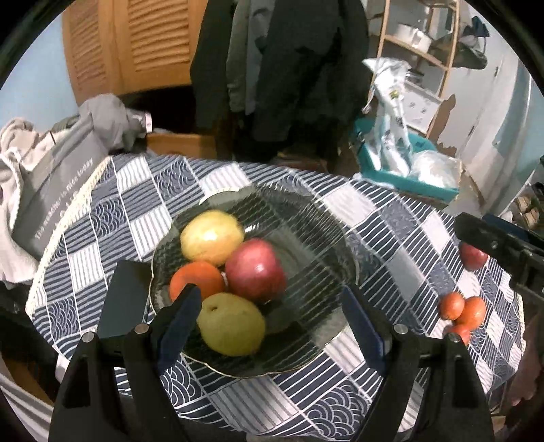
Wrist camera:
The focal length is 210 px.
Prompt: If the robot must leave behind whichever item appears nearer the bottom of the photo, which of the yellow apple at (210, 236) or the yellow-green pear does it take?
Response: The yellow apple

Prompt: With a dark bar growing down from the image's top, would the yellow-green pear stay uncovered longer than the yellow apple at (210, 236)?
Response: Yes

